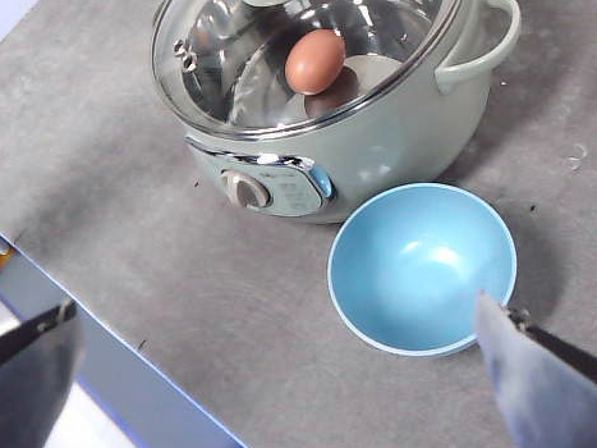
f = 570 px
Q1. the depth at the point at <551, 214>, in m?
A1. ~0.417 metres.

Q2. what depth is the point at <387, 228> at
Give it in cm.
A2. ~41.8 centimetres.

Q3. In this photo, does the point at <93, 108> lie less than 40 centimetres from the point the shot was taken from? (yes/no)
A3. No.

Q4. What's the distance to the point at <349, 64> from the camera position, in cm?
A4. ~51.6 centimetres.

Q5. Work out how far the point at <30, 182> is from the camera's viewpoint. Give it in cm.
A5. ~64.0 centimetres.

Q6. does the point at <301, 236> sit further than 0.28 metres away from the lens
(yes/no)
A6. Yes.

